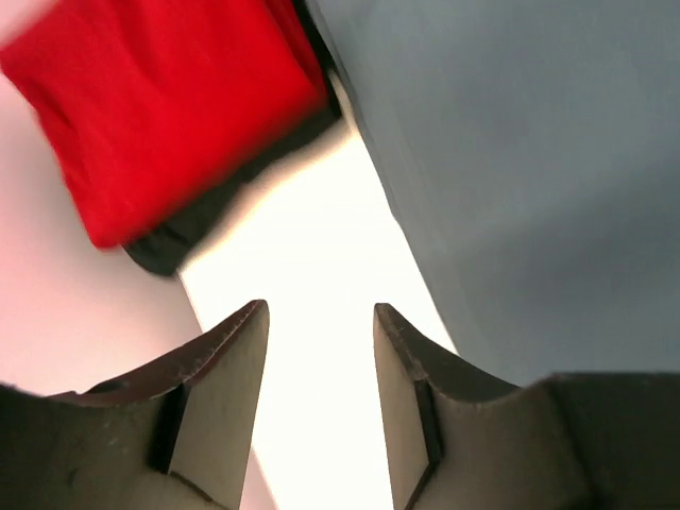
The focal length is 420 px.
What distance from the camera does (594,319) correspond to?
0.239 m

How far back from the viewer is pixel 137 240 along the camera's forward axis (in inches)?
15.31

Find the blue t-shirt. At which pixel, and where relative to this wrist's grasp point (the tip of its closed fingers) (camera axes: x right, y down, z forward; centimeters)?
(510,159), offset (11.1, -7.8, 9.9)

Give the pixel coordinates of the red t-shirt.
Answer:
[159,96]

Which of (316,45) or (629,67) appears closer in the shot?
(629,67)

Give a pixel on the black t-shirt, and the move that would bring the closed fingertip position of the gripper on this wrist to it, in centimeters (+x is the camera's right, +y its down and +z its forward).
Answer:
[181, 228], offset (-12.7, -4.5, 20.5)

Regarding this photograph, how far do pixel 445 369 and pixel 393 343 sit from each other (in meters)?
0.025

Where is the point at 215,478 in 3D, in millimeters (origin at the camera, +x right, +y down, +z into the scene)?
(-27, 49, 93)

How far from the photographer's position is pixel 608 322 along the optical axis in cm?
23.6

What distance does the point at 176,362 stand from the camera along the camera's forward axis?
0.292ft

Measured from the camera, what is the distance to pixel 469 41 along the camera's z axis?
24.9 centimetres

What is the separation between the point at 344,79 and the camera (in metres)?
0.297

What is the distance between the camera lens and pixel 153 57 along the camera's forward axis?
0.920ft

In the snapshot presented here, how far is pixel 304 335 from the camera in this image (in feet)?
1.187

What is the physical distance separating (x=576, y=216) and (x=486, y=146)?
67 mm

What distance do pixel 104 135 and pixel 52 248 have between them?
0.154m

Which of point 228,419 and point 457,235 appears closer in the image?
point 228,419

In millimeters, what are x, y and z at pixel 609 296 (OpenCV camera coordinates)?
(155, 20, 233)

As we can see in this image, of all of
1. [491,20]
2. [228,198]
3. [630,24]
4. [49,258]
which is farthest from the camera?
[49,258]

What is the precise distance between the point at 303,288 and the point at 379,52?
189 mm
